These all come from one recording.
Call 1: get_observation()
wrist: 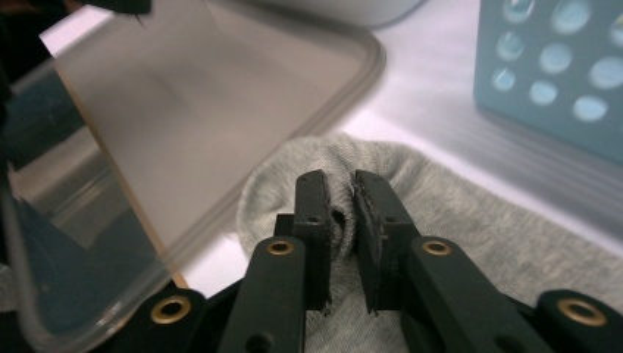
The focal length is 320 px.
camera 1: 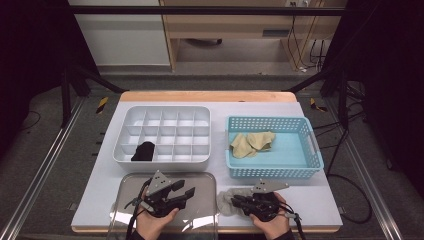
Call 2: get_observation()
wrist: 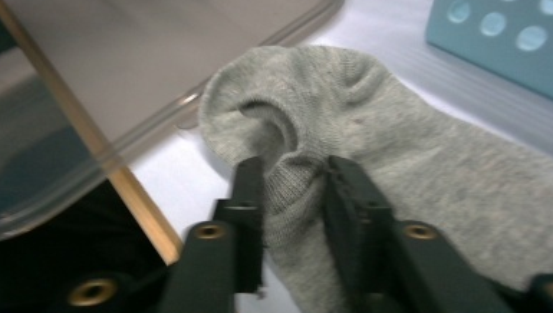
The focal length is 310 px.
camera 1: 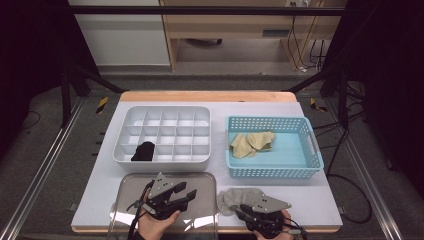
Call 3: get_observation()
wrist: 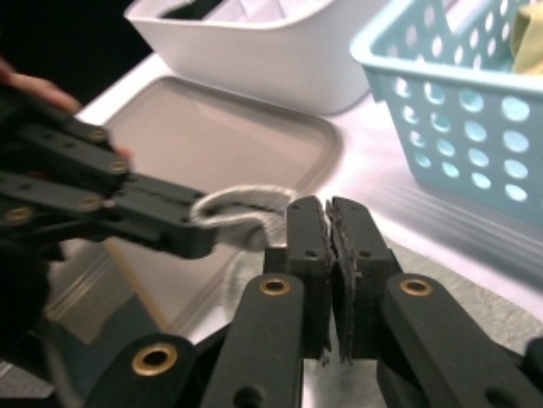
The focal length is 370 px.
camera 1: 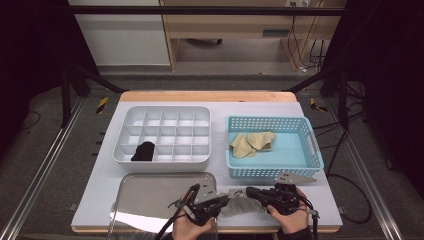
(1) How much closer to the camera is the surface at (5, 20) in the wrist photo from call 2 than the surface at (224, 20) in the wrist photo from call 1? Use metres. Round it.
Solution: 0.06
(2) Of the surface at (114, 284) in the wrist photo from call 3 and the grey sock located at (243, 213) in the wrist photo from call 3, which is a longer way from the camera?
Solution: surface at (114, 284) in the wrist photo from call 3
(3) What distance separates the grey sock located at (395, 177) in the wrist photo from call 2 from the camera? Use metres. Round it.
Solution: 0.10
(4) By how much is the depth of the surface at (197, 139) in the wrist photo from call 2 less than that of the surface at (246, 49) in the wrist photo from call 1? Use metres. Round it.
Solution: 0.10
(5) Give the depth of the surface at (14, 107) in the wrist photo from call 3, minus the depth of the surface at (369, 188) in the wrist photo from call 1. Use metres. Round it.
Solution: 0.07
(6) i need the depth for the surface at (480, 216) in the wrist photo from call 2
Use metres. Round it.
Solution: 0.09
